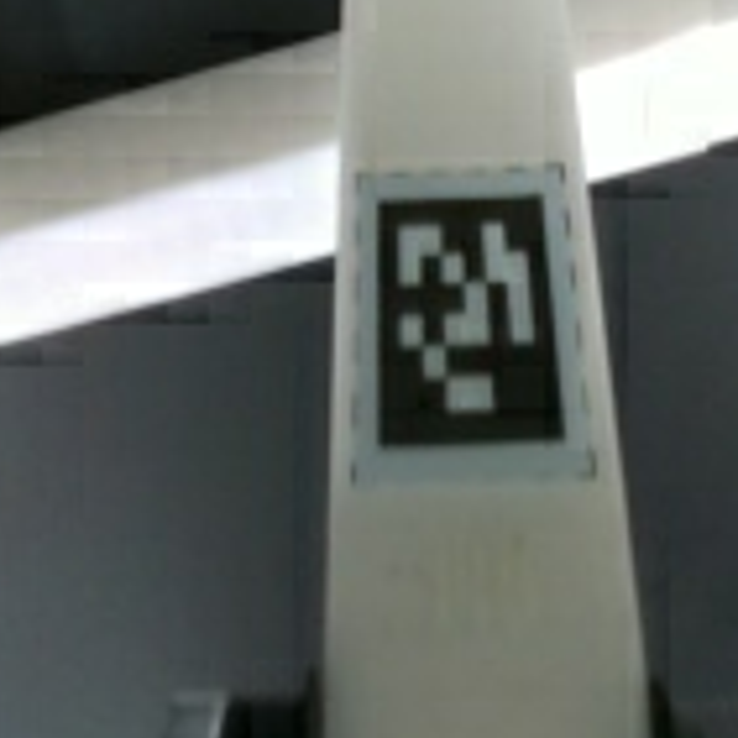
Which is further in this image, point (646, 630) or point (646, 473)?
point (646, 630)

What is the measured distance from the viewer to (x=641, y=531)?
0.32m

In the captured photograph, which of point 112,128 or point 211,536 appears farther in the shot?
point 211,536

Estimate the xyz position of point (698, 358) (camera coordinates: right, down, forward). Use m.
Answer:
(0.115, -0.002, 0.282)

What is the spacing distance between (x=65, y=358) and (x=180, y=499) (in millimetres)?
51

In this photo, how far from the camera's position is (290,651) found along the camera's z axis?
0.35 m

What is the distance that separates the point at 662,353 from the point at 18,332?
20.4 cm

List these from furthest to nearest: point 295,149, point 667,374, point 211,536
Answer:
point 211,536
point 667,374
point 295,149

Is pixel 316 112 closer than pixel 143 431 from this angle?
Yes

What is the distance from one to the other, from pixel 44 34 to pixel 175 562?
130 millimetres

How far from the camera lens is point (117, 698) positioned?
361 millimetres

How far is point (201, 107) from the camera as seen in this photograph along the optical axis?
234 millimetres

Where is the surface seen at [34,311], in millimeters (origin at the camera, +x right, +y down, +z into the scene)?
(-92, -9, 237)

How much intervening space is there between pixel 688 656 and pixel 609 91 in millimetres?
196

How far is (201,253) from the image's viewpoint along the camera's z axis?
0.23 metres

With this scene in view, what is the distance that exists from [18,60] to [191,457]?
98mm

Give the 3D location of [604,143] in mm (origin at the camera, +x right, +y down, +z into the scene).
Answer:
(62, -33, 212)

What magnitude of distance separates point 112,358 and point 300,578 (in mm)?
89

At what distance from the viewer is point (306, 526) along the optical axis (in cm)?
31.7

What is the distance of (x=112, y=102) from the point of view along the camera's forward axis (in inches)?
9.60

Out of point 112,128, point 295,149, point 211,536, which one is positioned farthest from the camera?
point 211,536

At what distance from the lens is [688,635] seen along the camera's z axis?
34.4 centimetres

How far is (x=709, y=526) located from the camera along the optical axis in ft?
1.04
